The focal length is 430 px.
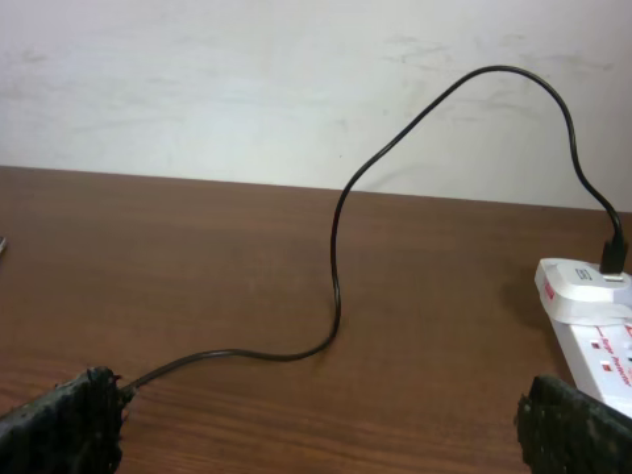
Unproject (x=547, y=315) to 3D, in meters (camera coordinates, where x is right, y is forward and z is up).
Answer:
(0.211, 0.383, -0.072)

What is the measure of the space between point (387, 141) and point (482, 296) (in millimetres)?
270

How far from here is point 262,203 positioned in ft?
1.95

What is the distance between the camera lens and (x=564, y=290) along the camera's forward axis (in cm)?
32.7

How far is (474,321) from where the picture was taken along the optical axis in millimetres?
376

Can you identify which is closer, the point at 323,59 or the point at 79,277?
the point at 79,277

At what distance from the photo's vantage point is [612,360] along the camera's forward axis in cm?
29.8

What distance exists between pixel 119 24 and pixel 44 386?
48.3 cm

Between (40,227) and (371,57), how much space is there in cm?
46.6

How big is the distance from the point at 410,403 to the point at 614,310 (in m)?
0.18

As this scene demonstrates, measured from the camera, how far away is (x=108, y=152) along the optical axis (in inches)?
26.52

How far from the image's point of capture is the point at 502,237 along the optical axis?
1.672ft

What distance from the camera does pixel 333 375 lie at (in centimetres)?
32.4

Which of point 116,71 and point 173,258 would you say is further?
point 116,71

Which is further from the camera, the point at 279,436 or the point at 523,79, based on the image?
the point at 523,79

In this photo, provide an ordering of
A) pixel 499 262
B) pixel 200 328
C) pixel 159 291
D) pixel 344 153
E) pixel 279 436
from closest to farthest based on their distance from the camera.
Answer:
pixel 279 436 → pixel 200 328 → pixel 159 291 → pixel 499 262 → pixel 344 153

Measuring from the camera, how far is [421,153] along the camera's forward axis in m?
0.59

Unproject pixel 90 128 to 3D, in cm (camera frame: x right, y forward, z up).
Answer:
(-34.7, 66.1, 16.7)

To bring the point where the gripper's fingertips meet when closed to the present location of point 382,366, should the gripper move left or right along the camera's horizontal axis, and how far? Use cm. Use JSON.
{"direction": "right", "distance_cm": 5.0}

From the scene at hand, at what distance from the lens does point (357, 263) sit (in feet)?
1.51

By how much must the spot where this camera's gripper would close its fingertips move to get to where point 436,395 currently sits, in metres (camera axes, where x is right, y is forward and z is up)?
(0.085, 0.212, -0.080)

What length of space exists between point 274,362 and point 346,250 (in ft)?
0.60

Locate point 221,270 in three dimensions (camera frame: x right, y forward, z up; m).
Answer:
(-0.098, 0.450, -0.035)

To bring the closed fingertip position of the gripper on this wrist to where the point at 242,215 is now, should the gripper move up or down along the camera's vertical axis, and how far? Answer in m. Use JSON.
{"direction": "up", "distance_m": 0.063}

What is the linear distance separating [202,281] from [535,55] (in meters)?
0.47

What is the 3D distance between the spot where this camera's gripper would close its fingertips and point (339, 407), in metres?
0.22

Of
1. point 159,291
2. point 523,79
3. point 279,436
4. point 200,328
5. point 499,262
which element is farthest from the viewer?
point 523,79
